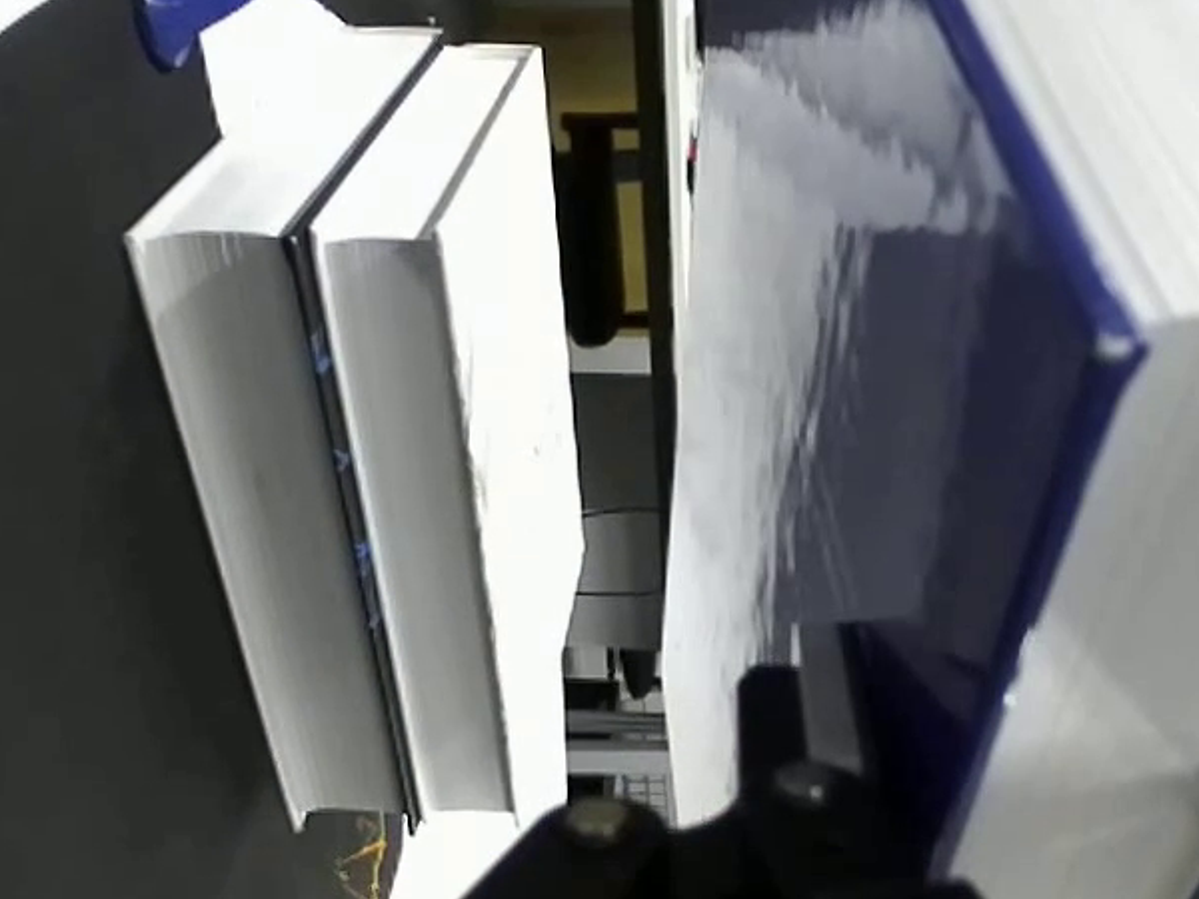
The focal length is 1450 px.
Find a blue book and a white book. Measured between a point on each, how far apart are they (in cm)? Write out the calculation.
Blue book: at (1150, 360), depth ≈ 9.1 cm
White book: at (430, 230), depth ≈ 38.6 cm
Difference across the image ≈ 13.4 cm
Depth difference = 38.6 - 9.1 = 29.5 cm
Straight-line distance = √(difference across the image² + depth difference²) = √(13.4² + 29.5²) = 32.4 cm
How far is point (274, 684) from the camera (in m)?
0.473
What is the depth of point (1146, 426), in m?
0.095
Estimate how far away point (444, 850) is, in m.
0.737
